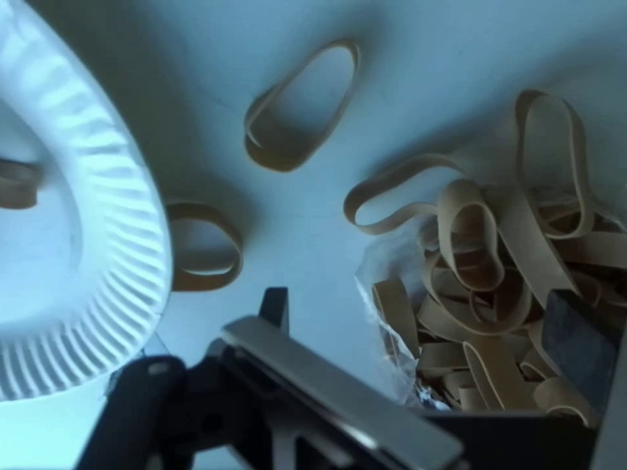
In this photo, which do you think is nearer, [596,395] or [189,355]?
[596,395]

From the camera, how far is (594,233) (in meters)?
0.184

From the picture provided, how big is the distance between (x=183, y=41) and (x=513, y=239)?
136 mm

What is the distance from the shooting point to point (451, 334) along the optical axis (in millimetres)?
207

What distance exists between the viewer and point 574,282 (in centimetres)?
17.7

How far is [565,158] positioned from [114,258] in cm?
19.0

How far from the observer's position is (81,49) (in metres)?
0.161

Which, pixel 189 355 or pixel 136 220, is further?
pixel 189 355

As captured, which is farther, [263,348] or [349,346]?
[349,346]

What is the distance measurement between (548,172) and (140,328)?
0.188 m

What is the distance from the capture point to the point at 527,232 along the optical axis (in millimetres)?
175

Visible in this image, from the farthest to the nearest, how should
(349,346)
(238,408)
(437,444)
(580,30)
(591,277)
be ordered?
(349,346)
(591,277)
(580,30)
(238,408)
(437,444)

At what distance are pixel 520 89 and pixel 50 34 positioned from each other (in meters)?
0.156

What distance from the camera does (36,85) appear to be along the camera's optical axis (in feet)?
0.521

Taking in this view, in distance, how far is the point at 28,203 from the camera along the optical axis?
183mm

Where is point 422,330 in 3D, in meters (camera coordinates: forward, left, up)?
(0.223, -0.051, -0.045)

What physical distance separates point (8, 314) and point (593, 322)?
24.6cm

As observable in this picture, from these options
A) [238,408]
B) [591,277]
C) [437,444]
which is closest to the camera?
[437,444]

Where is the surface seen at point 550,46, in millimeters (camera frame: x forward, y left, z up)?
(165, -82, 66)

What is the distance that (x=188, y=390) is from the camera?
0.102m

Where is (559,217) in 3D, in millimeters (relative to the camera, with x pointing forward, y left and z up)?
(185, -96, 7)

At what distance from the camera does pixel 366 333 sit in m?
0.252

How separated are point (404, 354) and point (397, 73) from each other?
0.126 m
